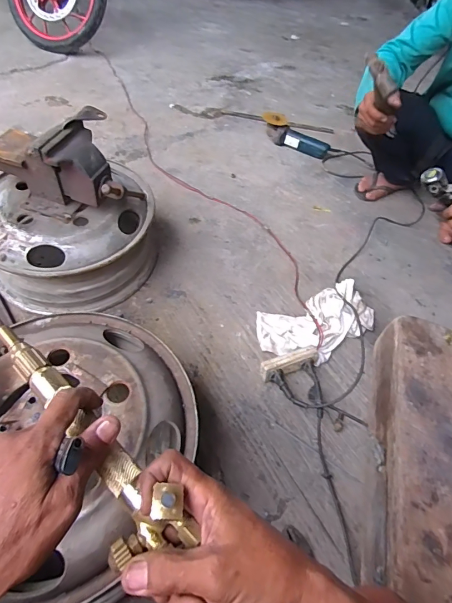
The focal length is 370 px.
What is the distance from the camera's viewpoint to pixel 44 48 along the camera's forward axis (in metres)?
1.876

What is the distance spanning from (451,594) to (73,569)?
19.31 inches

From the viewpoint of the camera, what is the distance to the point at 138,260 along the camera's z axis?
0.970 metres

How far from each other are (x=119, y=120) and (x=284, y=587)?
1.689m

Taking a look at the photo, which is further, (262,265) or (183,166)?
(183,166)

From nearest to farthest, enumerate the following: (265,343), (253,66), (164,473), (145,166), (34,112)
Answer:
(164,473) < (265,343) < (145,166) < (34,112) < (253,66)

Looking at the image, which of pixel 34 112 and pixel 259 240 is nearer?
pixel 259 240

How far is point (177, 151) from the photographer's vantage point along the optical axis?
143.1 centimetres

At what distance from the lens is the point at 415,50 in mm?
944

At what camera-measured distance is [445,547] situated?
0.576 m

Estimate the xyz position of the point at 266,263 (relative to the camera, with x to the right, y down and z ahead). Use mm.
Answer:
(118, -117, 1092)

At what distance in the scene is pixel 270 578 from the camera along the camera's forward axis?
0.868 feet

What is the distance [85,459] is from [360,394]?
0.720m

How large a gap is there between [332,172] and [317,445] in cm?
102.9

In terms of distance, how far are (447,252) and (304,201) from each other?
480mm

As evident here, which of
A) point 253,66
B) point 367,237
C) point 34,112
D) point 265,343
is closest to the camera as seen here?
point 265,343

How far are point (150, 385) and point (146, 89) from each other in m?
1.679

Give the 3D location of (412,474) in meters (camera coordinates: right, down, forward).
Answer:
(0.295, 0.269, 0.632)

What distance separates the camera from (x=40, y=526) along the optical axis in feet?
0.837

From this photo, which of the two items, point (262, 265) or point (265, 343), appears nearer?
point (265, 343)

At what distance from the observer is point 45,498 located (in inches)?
10.23

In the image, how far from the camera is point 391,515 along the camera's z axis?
62.4cm

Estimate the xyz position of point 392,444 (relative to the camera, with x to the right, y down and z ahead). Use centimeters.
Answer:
(29.1, 24.5, 69.3)
